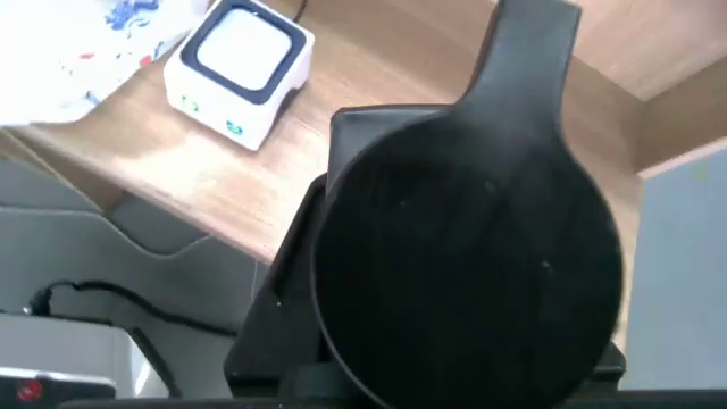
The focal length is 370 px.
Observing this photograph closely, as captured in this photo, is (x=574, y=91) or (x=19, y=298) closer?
(x=574, y=91)

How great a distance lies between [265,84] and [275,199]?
11.1cm

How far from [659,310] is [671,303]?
81mm

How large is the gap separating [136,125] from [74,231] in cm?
79.8

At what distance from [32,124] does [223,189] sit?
0.165 metres

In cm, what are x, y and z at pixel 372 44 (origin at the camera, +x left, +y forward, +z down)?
(-1.2, 46.9, -19.9)

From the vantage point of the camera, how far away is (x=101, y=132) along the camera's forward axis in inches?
13.66

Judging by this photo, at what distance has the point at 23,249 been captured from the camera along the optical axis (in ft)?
2.968

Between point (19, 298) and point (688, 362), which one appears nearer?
point (19, 298)

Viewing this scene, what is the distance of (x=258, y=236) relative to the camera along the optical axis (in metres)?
0.359

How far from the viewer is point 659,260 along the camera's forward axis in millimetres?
1569

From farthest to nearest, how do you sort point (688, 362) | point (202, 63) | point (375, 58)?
1. point (688, 362)
2. point (375, 58)
3. point (202, 63)

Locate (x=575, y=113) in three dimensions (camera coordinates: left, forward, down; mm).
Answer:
(-310, 539, -131)

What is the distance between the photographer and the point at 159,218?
3.310 ft

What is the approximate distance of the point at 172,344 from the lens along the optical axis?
3.096 feet

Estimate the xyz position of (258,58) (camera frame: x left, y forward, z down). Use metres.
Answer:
(0.095, 0.338, -0.132)

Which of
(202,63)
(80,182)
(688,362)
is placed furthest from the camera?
(688,362)

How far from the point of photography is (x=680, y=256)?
1.607 metres

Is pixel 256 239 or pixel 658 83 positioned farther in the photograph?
pixel 658 83

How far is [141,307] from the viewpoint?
0.943 meters

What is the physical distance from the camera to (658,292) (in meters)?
1.519

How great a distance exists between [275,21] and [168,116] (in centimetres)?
14.2

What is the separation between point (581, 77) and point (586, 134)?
0.329 feet
